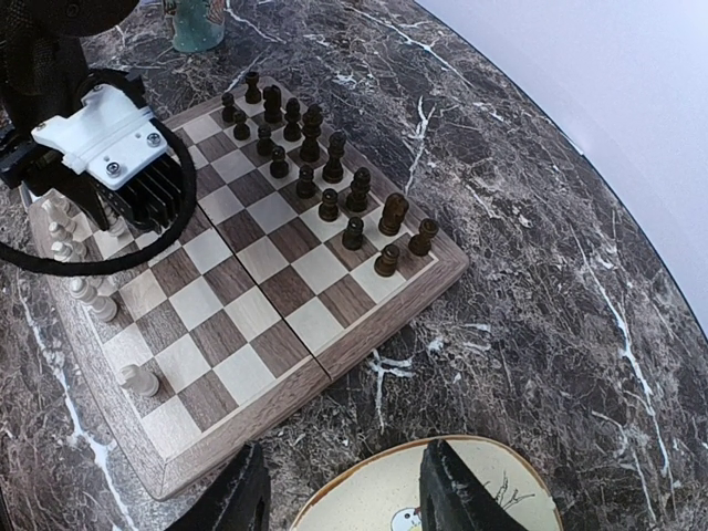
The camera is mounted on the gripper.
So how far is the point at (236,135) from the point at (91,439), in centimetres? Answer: 28.1 cm
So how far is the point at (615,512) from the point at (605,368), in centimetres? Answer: 13.4 cm
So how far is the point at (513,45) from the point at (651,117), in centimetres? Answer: 23.6 cm
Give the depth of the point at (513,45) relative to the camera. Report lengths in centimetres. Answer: 46.6 cm
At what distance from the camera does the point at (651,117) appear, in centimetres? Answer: 32.6 cm
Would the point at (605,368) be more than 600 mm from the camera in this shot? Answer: no
